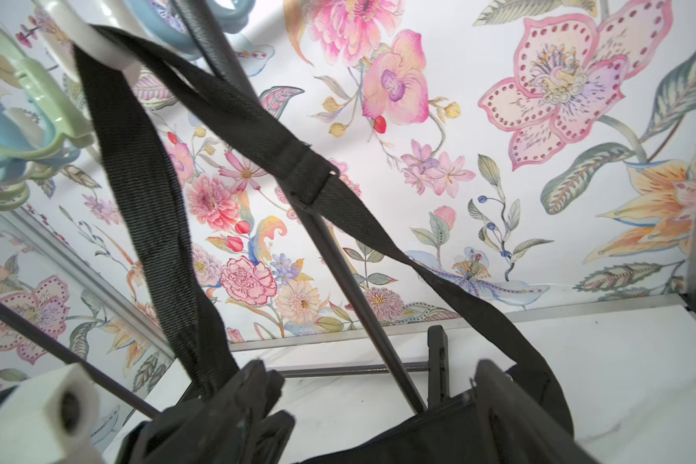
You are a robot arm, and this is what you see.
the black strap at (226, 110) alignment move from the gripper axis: Left 7 cm, then up 8 cm.
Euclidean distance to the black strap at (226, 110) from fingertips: 14 cm.
